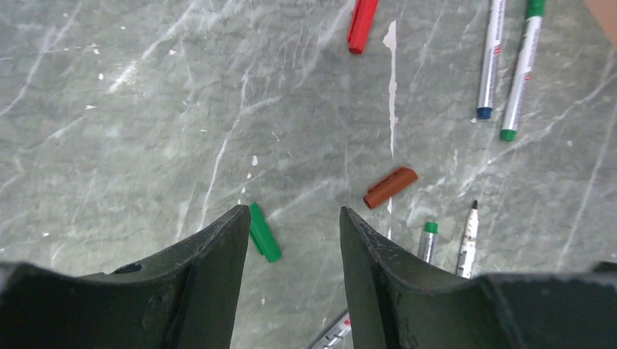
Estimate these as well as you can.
If grasping right here misses the brown cap @ column 390, row 187, should the retry be further to the right or left in the camera view?
right
If you push the green-ended pen @ column 429, row 240 toward the centre of the photo, on which side of it are you, right or left?
right
If a tool sweeps the green cap @ column 263, row 234 leftward in the camera image, does the green cap @ column 263, row 234 get closer to the dark-tipped pen @ column 468, row 243?
no
Listing them right to left as the camera sees them, which should I name first, the green cap @ column 263, row 234 or the red cap @ column 361, row 25?
the red cap
Would a leftward swipe starting at the red cap @ column 361, row 25, as seen by the camera, head toward the dark-tipped pen @ column 468, row 243?
no
After rotating the image 180 degrees, would the dark-tipped pen @ column 468, row 243 be shown higher than the red cap @ column 361, row 25?
yes
